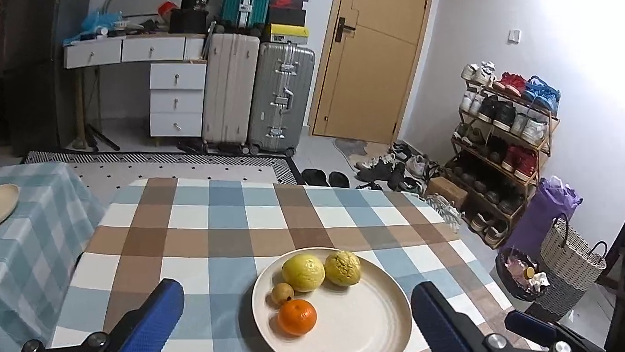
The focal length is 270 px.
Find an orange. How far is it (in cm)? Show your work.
Pixel: (298, 317)
Edges: (277, 317), (317, 317)
Span in pixels = 317 − 277 = 40 px
True span ≈ 4.3 cm
Distance from the camera = focal length × true span / span in pixels = 270 × 4.3 / 40 = 29.0 cm
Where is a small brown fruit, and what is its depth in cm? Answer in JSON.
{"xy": [282, 293], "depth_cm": 30.3}
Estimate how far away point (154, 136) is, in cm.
174.1
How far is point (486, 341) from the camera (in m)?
0.062
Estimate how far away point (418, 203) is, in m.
0.631
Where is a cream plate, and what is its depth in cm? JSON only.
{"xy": [362, 350], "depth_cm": 27.7}
